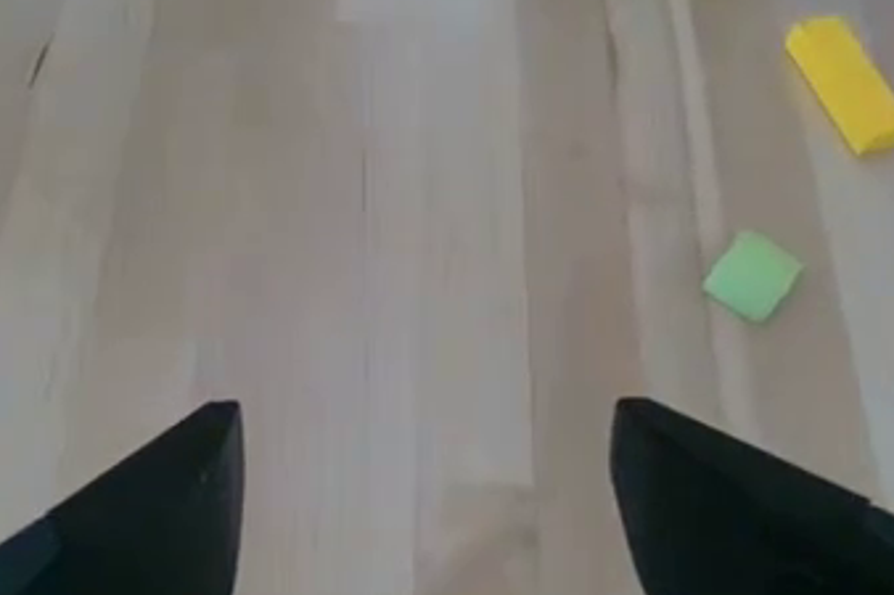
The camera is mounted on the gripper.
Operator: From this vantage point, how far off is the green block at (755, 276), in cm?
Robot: In camera coordinates, the green block at (755, 276) has a depth of 37.3 cm.
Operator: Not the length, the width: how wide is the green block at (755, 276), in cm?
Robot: For the green block at (755, 276), the width is 3.1 cm.
